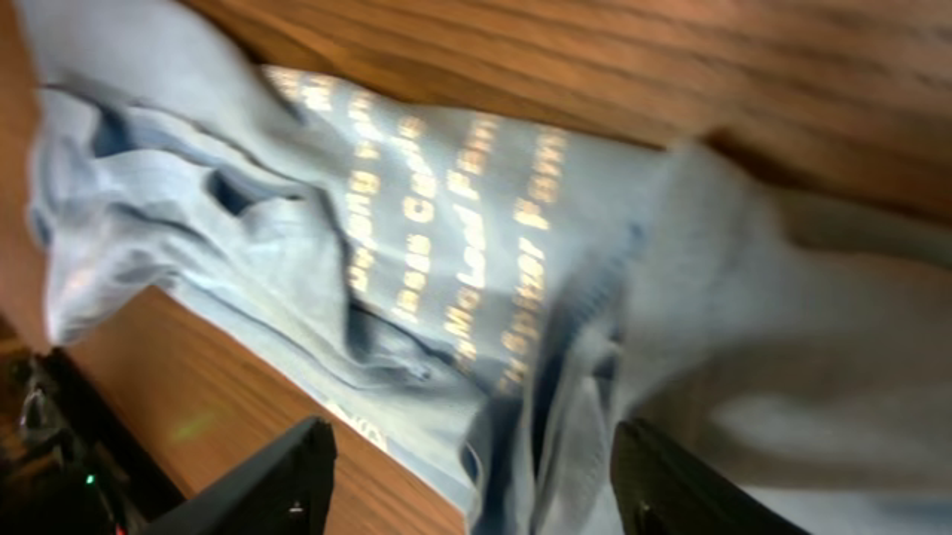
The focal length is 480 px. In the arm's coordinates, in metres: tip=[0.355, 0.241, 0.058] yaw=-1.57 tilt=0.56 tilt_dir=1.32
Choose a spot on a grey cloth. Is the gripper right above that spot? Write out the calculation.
Grey cloth: pixel (510, 281)
Where the gripper would land: (558, 353)
Gap right in the picture ≈ -0.020 m
Gap up in the picture ≈ 0.014 m
Picture right, in the arm's axes = (cos(yaw), sin(yaw)) = (cos(-1.57), sin(-1.57)) = (0.001, -1.000)
Picture up, in the arm's axes = (-sin(yaw), cos(yaw)) = (1.000, 0.001)
Move = gap right × picture right + gap up × picture up = -0.020 × (0.001, -1.000) + 0.014 × (1.000, 0.001) = (0.014, 0.020) m
New position = tip + move = (0.355, 0.241) + (0.014, 0.020) = (0.369, 0.261) m
Distance to move = √(0.014² + 0.020²) = 0.024 m
Lined up (within 0.02 m)? 0.024 ≥ 0.02, so no
